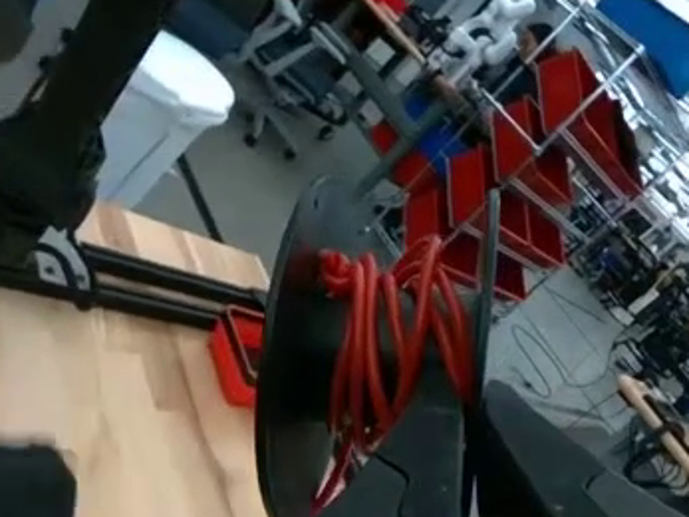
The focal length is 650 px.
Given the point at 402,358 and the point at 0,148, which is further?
the point at 0,148

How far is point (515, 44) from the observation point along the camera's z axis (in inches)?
134.40

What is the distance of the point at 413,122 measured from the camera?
3.592 m

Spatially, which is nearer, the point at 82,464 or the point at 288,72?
the point at 82,464

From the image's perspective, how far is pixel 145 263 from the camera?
0.748 m

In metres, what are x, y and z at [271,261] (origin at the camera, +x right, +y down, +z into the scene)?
(-0.309, 0.016, 2.828)

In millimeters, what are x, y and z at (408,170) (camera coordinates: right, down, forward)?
(366, -493, 3625)

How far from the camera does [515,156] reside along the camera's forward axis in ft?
10.408

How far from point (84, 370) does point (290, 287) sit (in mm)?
537

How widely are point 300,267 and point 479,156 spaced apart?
3.373 m

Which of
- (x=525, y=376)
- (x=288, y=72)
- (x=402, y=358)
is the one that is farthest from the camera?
(x=525, y=376)

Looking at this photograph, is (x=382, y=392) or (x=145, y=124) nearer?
(x=382, y=392)

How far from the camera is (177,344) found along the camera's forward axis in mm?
713

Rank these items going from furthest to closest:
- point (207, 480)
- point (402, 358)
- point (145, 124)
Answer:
point (145, 124)
point (207, 480)
point (402, 358)

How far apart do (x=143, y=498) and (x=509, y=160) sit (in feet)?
9.557

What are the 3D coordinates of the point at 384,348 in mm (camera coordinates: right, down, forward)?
(7, 16, 116)

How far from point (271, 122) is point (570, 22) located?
6.081ft

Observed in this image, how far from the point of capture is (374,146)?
3909 millimetres

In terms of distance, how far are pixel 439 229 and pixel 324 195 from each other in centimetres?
324.4

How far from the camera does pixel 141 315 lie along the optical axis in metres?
0.707

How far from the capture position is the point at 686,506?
2322 millimetres

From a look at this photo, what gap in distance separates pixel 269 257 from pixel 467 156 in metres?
1.262

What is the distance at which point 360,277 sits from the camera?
122 millimetres
